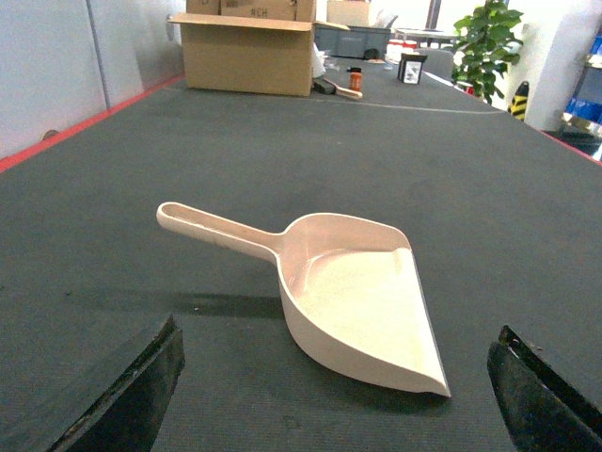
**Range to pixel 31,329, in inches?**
Roughly 14.3in.

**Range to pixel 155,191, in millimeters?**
Looks like 649mm.

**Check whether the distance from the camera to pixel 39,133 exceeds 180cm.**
nope

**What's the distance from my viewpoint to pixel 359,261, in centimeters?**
Estimated at 49.0cm.

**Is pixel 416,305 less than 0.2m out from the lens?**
nope

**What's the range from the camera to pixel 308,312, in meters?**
0.404m or so.

